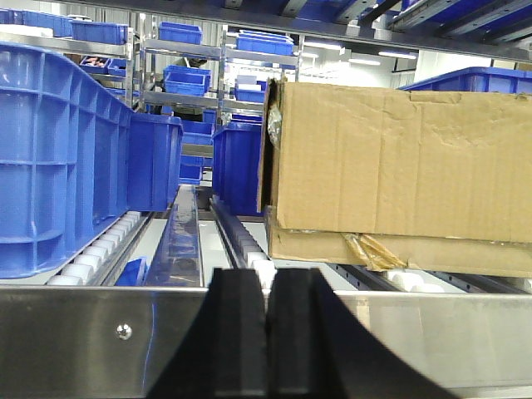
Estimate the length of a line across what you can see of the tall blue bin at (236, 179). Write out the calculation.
True size ~ 16.5 cm
Edges: (236, 123), (237, 213)
Size in the image = sqrt((237 - 236)**2 + (213 - 123)**2) = 90 px
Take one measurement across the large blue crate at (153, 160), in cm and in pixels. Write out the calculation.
True size ~ 16.3 cm
Edges: (150, 210), (157, 116)
Size in the image = sqrt((157 - 150)**2 + (210 - 116)**2) = 94 px
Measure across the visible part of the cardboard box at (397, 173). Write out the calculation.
True size ~ 17.2 cm
Edges: (393, 255), (402, 91)
Size in the image = sqrt((402 - 393)**2 + (255 - 91)**2) = 164 px
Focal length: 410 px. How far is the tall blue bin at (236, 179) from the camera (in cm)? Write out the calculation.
Distance = focal length * true size / size in the image = 410 * 16.5 / 90 = 75.2 cm
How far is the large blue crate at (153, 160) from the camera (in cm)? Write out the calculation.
Distance = focal length * true size / size in the image = 410 * 16.3 / 94 = 71.1 cm
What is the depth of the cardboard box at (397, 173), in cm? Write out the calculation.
Distance = focal length * true size / size in the image = 410 * 17.2 / 164 = 43.0 cm
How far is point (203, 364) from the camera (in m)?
0.076
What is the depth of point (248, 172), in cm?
74.3
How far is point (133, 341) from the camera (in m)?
0.239
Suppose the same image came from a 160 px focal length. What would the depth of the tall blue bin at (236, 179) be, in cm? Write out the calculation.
Distance = focal length * true size / size in the image = 160 * 16.5 / 90 = 29.3 cm
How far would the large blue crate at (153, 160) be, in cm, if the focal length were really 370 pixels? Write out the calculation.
Distance = focal length * true size / size in the image = 370 * 16.3 / 94 = 64.2 cm
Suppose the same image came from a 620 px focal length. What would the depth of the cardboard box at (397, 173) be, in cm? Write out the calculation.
Distance = focal length * true size / size in the image = 620 * 17.2 / 164 = 65.0 cm
